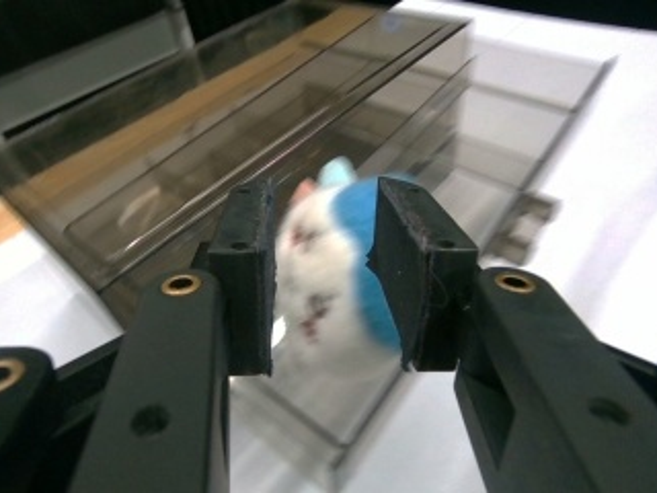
depth to the surface at 113,33: 149.8 centimeters
depth to the surface at 518,132: 34.7 centimeters
the surface at 645,323 vs the surface at 606,434 nearer: the surface at 606,434
the surface at 179,40 to the surface at 113,33 straight line: 22.7 centimeters
the surface at 518,132 distance from the surface at 575,194: 7.6 centimeters
distance the surface at 645,323 to the surface at 501,91: 24.0 centimeters
distance from camera to the surface at 575,194: 29.5 centimeters
range offset the surface at 179,40 behind the surface at 501,91: 121.1 centimeters
